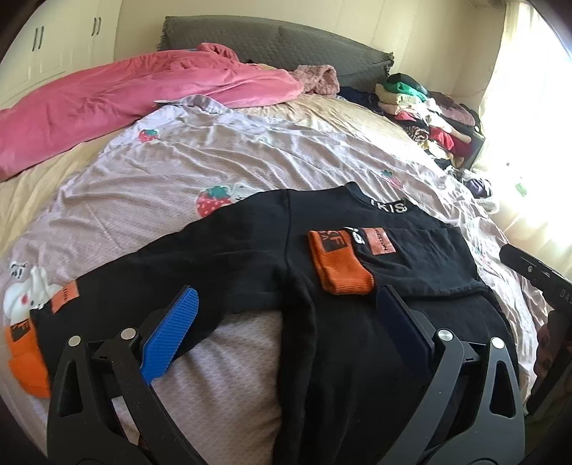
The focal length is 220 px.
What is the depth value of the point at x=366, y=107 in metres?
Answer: That's 1.508 m.
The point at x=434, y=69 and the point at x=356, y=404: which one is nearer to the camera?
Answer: The point at x=356, y=404 sits closer.
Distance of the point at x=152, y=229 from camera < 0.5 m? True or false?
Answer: true
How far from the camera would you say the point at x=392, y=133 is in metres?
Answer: Around 1.032 m.
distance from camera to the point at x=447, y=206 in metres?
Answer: About 0.455 m.
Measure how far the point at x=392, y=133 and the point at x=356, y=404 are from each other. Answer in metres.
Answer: Roughly 1.243 m in a straight line.
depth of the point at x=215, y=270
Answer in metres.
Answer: Looks like 0.186 m.
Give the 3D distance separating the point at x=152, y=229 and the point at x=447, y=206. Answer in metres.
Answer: Roughly 0.621 m in a straight line.
